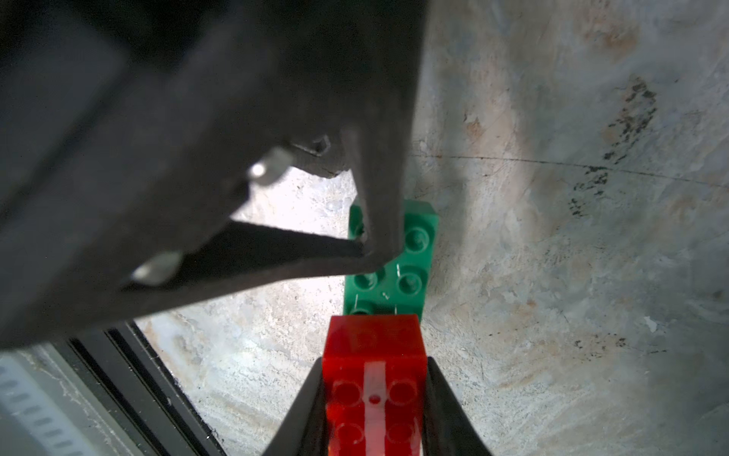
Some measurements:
Q1. How far does the red brick located at (374, 391) sit from the spot at pixel (249, 370)? In inches, please. A rough figure will do. Format: JSON
A1. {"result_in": 5}

Q2. Give me the range from the camera to the spot at pixel (298, 195). In inches, please. A rough figure will do. Format: JSON
A2. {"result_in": 5}

Q3. Does the spot at pixel (158, 378) appear closer to the camera than the red brick located at (374, 391) in this picture? Format: JSON
A3. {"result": false}

Q4. Depth ordering question: the spot at pixel (228, 416) in front of the green brick located at (409, 256) relative to the camera? Format: JSON
A4. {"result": false}

Q5. I'd like the distance from the camera to the spot at pixel (493, 188). In inches, please. A rough figure will do. Format: JSON
A5. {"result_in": 5}

